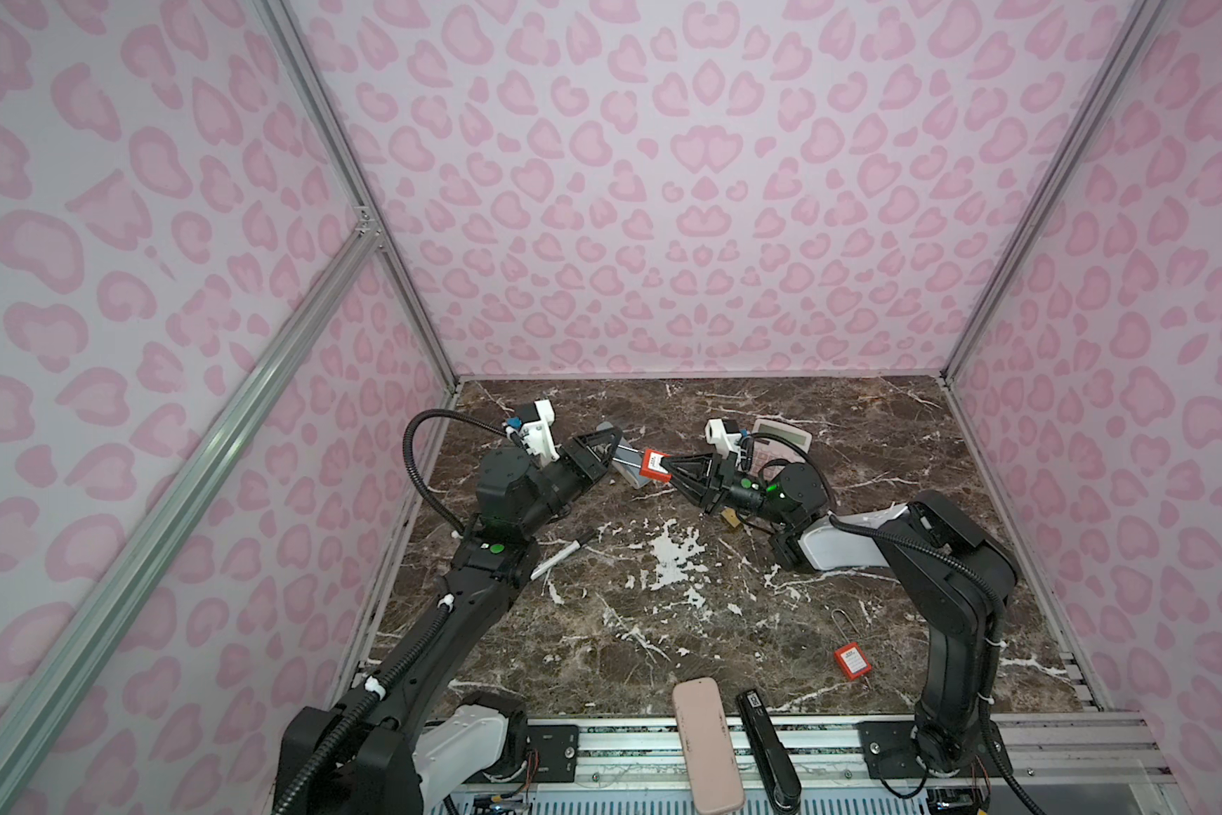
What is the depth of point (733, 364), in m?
1.255
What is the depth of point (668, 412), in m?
1.167
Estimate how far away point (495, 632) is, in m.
0.861
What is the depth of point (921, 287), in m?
1.090
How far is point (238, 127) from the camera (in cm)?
68.4
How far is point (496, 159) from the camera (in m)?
0.899
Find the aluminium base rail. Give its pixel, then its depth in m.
(1105, 764), 0.740 m
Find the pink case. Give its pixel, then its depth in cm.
(715, 785), 70.2 cm
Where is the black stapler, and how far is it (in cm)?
(777, 766), 70.4 cm
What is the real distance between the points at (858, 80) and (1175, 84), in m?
0.413
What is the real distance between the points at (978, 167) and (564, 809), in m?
1.190
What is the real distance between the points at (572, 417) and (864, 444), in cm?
62.9
